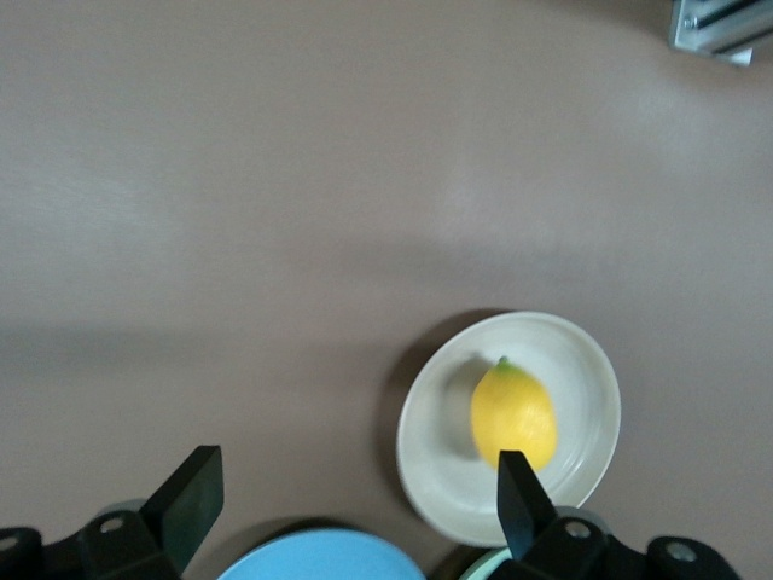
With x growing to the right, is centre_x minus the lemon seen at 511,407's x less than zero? yes
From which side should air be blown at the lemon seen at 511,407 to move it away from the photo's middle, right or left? left
